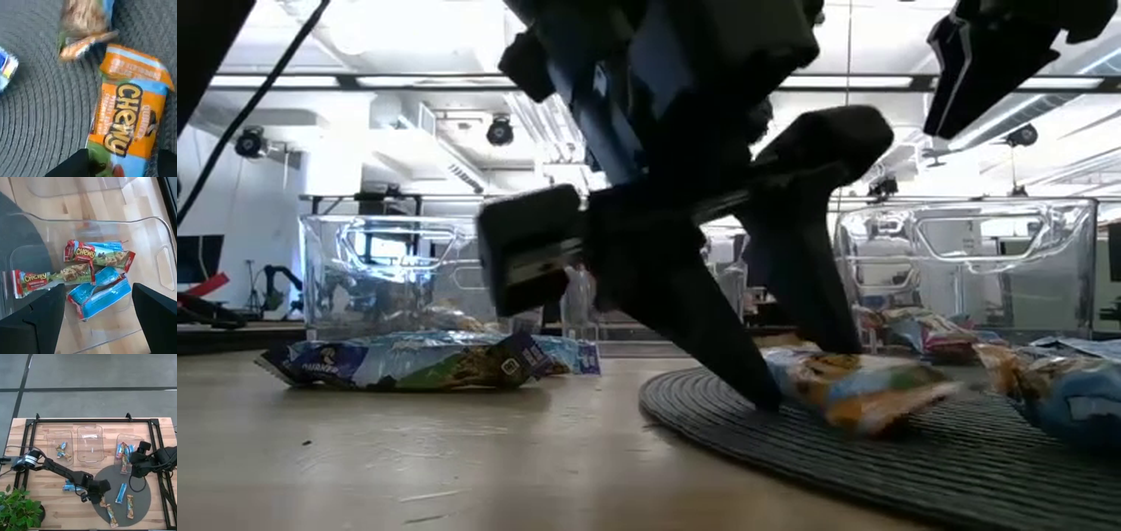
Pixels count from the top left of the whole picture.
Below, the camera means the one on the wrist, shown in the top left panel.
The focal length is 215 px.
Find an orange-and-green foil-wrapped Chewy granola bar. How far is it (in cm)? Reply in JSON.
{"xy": [121, 132], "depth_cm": 10.4}
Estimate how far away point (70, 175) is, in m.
0.076
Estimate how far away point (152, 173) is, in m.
0.118
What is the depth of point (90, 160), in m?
0.104
